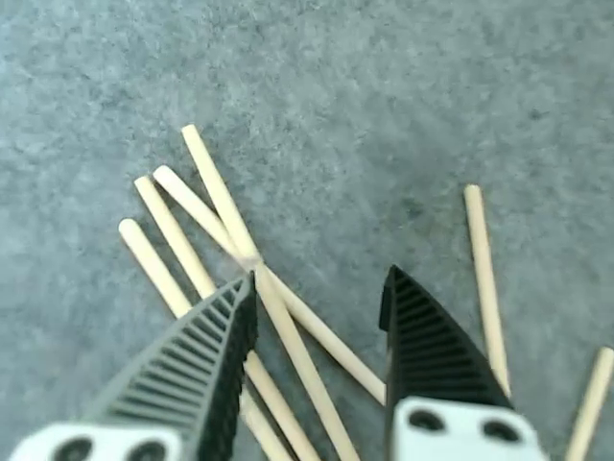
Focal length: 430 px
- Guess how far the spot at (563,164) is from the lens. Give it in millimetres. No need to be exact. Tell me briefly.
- Close to 188 mm.
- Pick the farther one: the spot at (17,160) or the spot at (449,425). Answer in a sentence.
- The spot at (17,160) is more distant.
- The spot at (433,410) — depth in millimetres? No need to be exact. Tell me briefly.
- 76 mm, roughly.
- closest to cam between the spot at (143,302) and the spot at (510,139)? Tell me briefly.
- the spot at (143,302)
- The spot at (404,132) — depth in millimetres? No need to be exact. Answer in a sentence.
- Its depth is about 170 mm.
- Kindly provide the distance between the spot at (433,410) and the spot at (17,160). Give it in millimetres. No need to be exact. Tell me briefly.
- Around 140 mm, point to point.
